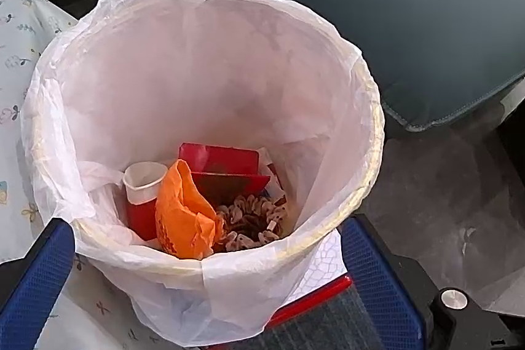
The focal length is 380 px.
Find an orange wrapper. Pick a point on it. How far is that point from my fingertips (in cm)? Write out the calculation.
Where the fingertips would meet: pixel (211, 227), depth: about 12.9 cm
Orange wrapper: pixel (184, 213), depth: about 27.5 cm
Ahead = object depth - fingertip depth = 27.5 - 12.9 = 14.6 cm
Right of the fingertips: about -1.9 cm
Down from the fingertips: about 3.1 cm
Distance = sqrt(ahead^2 + right^2 + down^2) = sqrt(14.6^2 + (-1.9)^2 + 3.1^2) = 15.0 cm
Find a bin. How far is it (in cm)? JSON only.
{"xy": [207, 139], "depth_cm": 44.4}
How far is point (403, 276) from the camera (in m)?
0.079
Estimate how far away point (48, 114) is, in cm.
25.1
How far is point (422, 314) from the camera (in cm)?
6.6
